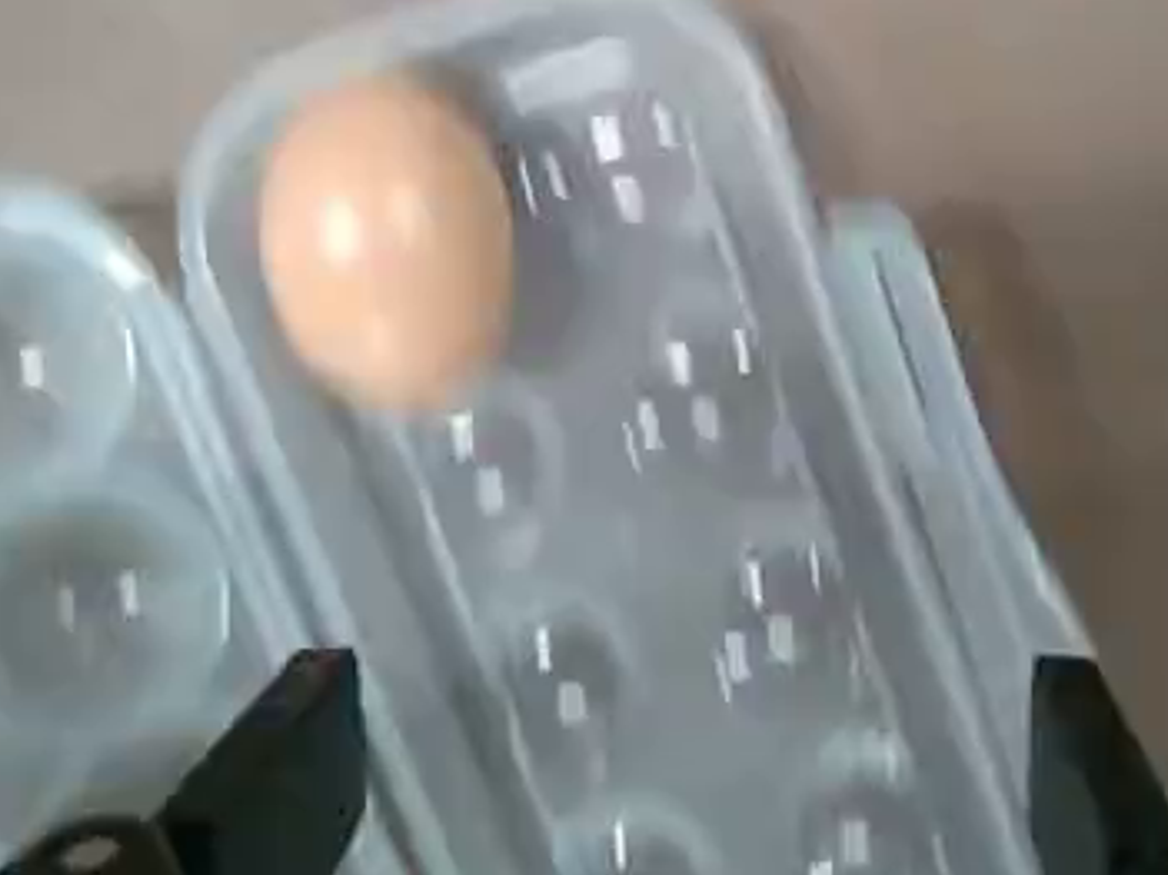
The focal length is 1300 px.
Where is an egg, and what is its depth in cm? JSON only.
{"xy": [384, 241], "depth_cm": 20.9}
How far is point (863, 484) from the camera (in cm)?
24.0
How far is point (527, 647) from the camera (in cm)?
25.3
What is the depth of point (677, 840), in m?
0.258
